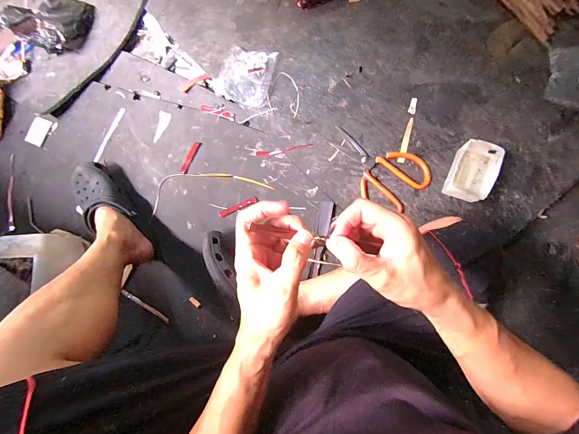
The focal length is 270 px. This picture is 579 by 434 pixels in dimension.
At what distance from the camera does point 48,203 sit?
654 mm

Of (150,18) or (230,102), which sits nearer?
(230,102)

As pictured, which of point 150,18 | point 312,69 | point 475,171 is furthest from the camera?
point 150,18

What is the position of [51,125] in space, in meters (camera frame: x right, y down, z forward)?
(-0.613, -0.237, 0.695)

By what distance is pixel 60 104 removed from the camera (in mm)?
694

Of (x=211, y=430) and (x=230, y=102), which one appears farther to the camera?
(x=230, y=102)

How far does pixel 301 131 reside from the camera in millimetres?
591

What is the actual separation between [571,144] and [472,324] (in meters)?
0.484

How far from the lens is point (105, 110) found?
2.216 feet

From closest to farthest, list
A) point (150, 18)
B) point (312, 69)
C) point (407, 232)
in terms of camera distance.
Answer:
point (407, 232)
point (312, 69)
point (150, 18)

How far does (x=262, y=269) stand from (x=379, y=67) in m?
0.535

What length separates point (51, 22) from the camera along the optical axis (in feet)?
2.248

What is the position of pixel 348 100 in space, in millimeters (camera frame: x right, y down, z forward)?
(129, -254, 589)

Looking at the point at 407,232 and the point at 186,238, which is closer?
the point at 407,232

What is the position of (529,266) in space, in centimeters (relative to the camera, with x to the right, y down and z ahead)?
(47.2, 9.7, 52.7)

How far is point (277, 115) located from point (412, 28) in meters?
0.335

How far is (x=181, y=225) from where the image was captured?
62.9cm

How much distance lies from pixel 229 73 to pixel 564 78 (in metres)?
0.689

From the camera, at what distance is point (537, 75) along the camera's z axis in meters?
0.532

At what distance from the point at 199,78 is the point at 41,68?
0.478 m

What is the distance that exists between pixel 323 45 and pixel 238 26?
0.220 meters

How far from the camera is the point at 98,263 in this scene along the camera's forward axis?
1.474 ft

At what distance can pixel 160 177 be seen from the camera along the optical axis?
630 mm
